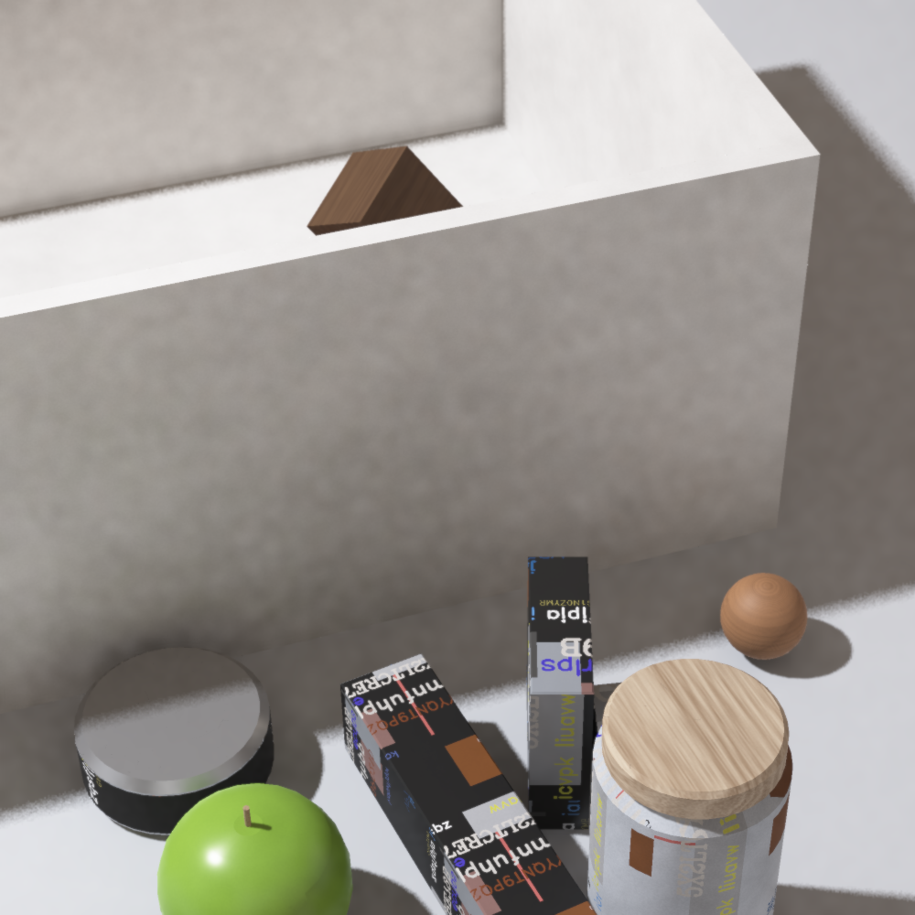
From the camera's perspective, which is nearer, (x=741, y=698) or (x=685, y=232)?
(x=741, y=698)

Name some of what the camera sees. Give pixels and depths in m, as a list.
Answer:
- jar (688, 793): 0.763 m
- ball (763, 616): 0.970 m

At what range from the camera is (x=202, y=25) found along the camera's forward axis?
1.227 metres

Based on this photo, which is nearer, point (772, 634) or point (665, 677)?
point (665, 677)

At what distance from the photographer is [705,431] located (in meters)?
1.004

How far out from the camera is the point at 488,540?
100.5 cm

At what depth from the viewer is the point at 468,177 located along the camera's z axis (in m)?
1.291

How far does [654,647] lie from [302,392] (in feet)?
0.711

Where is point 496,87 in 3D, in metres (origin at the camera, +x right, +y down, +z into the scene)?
(0.024, -0.227, 1.317)

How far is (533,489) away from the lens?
99.3 centimetres

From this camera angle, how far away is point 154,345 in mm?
872

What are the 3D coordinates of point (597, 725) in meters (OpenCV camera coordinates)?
(0.061, 0.116, 0.931)

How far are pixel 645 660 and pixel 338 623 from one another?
5.71 inches

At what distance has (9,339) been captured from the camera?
0.848m

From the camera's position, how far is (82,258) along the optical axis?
48.59 inches

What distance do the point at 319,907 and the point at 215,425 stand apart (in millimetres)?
208

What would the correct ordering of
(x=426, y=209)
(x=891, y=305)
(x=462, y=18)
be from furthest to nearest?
(x=462, y=18) → (x=891, y=305) → (x=426, y=209)

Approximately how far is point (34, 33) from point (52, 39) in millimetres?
11
